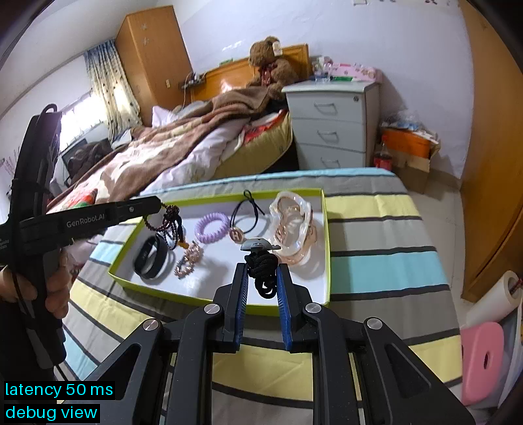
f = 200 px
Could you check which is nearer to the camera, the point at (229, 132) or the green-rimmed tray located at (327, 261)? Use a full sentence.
Depth-wise, of the point at (229, 132) and the green-rimmed tray located at (327, 261), the nearer is the green-rimmed tray located at (327, 261).
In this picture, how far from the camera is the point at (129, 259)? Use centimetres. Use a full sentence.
Along the camera's viewing axis, the point at (129, 259) is 25.4 cm out.
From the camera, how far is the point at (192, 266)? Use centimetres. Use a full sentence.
The point at (192, 266) has a depth from the camera of 23.3 cm.
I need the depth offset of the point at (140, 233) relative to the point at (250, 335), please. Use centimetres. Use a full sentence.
Taking the point at (250, 335) as the reference, the point at (140, 233) is farther away by 12.2 cm.
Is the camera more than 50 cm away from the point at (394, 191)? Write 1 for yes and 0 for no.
0
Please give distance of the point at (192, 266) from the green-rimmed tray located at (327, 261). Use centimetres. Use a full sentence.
Taking depth into account, the point at (192, 266) and the green-rimmed tray located at (327, 261) are 15.7 cm apart.
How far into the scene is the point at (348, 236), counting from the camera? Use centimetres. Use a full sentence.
The camera depth at the point at (348, 236) is 21.8 cm.
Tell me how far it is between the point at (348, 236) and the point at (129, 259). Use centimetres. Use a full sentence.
The 3D distance between the point at (348, 236) and the point at (129, 259) comes to 30.6 cm.
